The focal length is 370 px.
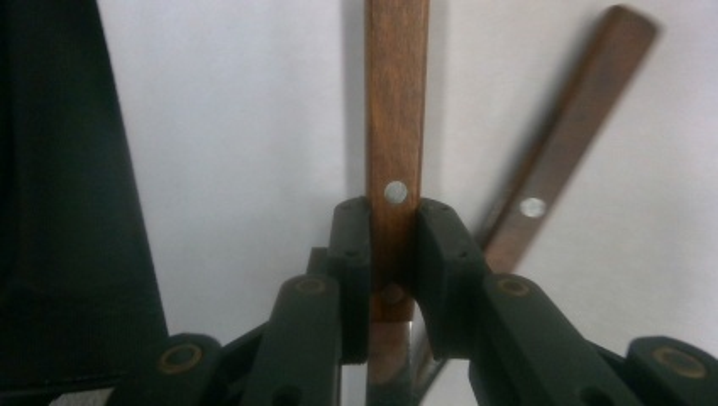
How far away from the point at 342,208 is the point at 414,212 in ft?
0.062

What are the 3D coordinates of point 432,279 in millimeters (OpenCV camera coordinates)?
(16, 16, 77)

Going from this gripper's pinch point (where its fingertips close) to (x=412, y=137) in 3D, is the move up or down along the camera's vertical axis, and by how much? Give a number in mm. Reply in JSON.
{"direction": "up", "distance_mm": 21}

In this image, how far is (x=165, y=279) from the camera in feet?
0.385

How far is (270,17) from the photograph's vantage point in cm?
10.6

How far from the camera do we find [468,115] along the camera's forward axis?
0.369 feet

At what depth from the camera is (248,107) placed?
11.0cm

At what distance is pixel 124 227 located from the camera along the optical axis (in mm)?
119

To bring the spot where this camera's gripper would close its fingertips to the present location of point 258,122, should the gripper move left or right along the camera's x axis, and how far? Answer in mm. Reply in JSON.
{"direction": "left", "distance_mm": 39}

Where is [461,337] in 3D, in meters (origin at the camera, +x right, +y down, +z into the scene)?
(0.021, 0.027, 0.073)

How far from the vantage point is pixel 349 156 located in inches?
4.45

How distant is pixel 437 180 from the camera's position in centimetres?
11.5

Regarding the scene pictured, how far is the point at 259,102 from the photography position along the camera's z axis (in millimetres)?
109

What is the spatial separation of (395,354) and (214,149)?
0.258 ft

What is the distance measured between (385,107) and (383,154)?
0.011m

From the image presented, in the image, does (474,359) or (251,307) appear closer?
(474,359)

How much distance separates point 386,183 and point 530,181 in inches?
2.00

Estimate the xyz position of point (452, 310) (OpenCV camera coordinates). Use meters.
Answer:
(0.018, 0.021, 0.072)

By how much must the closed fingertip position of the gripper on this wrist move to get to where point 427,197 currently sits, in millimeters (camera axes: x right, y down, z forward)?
(13, -9, 4)

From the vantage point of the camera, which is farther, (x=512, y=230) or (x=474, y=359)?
(x=512, y=230)

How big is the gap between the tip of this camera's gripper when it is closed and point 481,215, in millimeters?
31

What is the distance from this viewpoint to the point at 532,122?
0.373 feet

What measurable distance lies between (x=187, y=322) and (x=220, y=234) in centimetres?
3.2

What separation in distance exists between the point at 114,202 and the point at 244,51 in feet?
0.208

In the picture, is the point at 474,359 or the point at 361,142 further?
the point at 361,142
